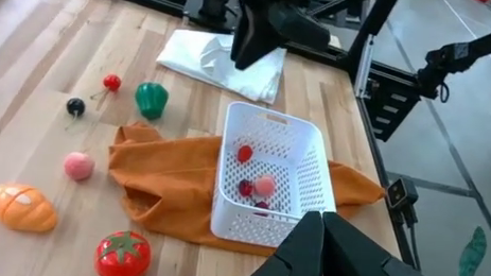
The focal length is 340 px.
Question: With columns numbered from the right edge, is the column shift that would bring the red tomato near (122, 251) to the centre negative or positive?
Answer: negative

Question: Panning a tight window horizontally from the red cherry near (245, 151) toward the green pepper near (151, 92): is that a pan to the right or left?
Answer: left

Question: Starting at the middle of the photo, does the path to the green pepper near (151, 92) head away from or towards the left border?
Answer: towards

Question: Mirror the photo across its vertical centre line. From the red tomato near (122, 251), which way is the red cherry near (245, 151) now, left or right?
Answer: left

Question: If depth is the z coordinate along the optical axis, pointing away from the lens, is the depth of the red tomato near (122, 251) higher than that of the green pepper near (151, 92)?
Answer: no

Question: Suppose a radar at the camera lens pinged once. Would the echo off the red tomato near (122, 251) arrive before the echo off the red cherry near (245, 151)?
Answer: yes

